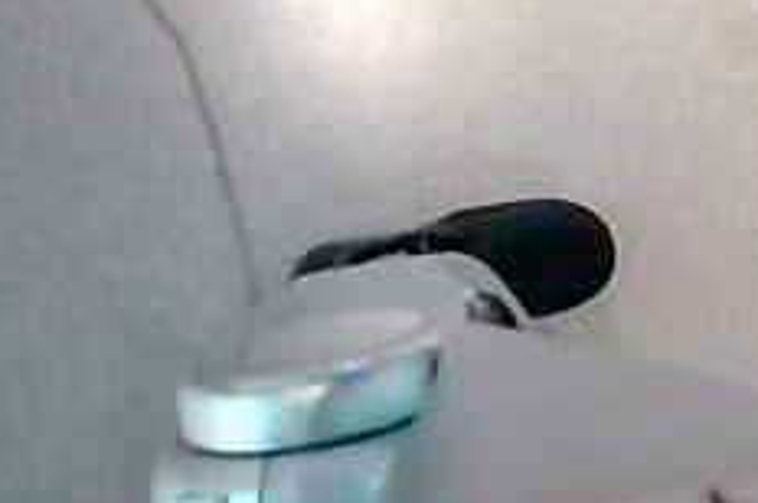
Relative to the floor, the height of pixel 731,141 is 0.0 centimeters.
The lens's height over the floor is 63.1 centimeters.
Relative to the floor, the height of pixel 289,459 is 36.3 centimeters.
